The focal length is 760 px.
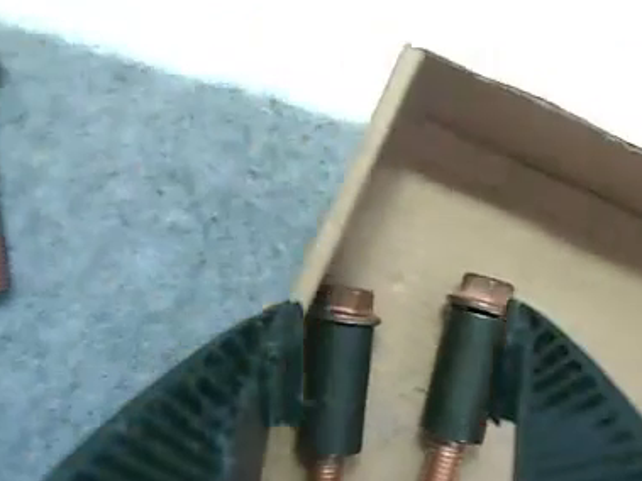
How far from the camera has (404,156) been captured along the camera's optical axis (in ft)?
0.736

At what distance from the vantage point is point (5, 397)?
0.216 meters

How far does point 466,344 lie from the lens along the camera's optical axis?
0.205m

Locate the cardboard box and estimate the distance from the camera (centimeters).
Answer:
(598, 175), 20.8 centimeters

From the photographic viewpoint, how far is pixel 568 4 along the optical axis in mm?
232

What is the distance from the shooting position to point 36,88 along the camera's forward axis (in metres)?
0.222

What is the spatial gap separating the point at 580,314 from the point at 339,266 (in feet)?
0.238

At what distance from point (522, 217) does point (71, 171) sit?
0.131 m

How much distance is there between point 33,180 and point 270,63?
0.075 metres

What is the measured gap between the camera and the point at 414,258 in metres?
0.223

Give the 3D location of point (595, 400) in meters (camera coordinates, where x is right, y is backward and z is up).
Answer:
(0.039, -0.108, -0.022)

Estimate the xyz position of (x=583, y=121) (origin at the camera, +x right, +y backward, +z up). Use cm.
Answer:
(6.3, -17.9, 2.9)

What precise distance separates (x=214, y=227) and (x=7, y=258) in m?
0.056

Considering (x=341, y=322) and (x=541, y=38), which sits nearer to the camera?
(x=341, y=322)

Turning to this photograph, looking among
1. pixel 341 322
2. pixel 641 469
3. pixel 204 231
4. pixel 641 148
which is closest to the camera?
pixel 641 469

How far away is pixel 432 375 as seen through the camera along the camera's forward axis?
21.2 centimetres

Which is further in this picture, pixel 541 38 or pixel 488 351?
pixel 541 38

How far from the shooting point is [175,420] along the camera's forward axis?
3.70 inches
